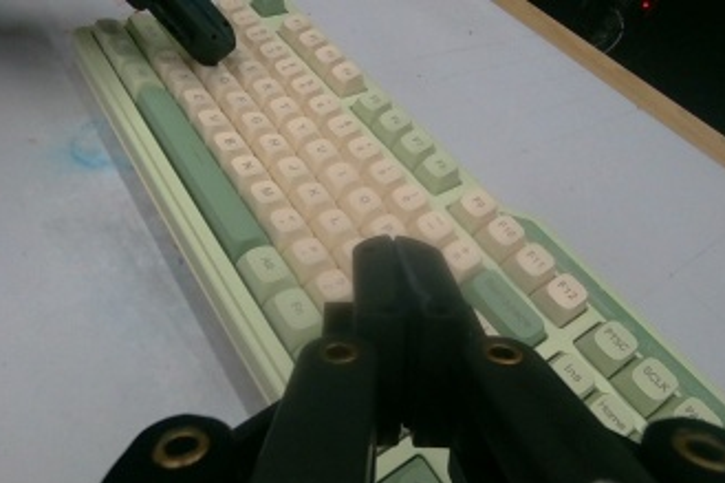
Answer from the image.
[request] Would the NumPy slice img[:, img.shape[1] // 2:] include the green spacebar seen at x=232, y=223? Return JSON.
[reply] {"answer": "no"}
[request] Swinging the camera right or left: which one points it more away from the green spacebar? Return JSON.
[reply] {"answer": "right"}
